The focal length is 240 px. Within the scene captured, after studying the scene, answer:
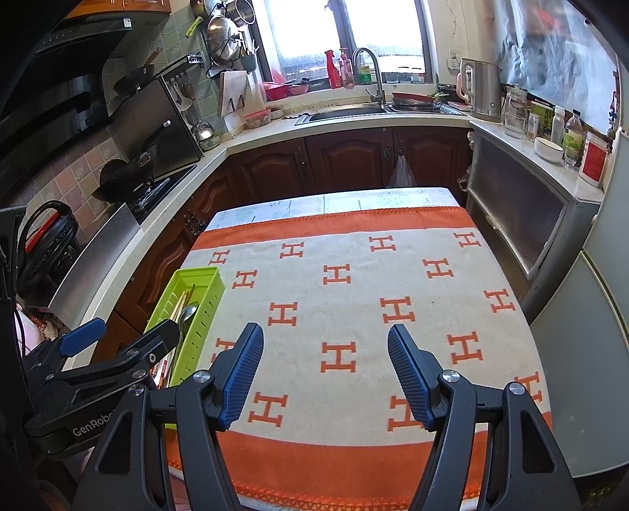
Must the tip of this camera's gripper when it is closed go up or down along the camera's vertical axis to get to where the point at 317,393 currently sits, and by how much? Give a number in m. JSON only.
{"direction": "down", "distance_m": 0.119}

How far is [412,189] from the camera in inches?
22.68

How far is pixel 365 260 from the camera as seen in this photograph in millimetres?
422

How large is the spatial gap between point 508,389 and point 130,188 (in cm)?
98.8

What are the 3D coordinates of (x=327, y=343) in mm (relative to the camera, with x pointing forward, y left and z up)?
(324, -3, -102)

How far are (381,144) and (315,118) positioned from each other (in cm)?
37.5

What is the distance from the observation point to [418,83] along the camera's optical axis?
107.9cm

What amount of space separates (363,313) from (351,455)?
20.1 cm

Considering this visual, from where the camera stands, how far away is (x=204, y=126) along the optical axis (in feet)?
3.075

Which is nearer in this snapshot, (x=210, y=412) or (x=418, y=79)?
(x=210, y=412)

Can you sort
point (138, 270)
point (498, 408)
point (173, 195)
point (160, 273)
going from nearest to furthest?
point (498, 408) < point (138, 270) < point (160, 273) < point (173, 195)

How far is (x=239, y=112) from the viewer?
1.062 meters

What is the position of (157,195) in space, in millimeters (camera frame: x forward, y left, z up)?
(680, 599, 266)

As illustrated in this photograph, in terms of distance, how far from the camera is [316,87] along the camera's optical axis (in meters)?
1.188

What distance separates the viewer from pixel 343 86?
1136 mm

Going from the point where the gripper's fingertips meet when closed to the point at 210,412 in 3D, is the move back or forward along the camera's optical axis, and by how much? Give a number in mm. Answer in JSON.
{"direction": "back", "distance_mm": 66}

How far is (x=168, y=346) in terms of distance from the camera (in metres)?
0.123

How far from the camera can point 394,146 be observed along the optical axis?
89.2 cm

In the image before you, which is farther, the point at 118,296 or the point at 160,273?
the point at 160,273

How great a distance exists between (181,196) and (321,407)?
2.291ft

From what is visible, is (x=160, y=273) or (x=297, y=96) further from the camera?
(x=297, y=96)

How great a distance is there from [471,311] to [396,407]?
181 millimetres

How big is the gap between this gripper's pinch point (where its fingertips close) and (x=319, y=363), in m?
0.197

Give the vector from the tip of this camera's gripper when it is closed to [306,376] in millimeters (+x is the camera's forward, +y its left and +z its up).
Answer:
(165, 25, -104)

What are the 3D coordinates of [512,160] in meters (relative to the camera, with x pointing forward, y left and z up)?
(0.553, -0.618, 0.362)

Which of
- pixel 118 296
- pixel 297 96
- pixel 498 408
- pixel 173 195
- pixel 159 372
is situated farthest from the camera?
pixel 297 96

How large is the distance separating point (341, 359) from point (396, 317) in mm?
99
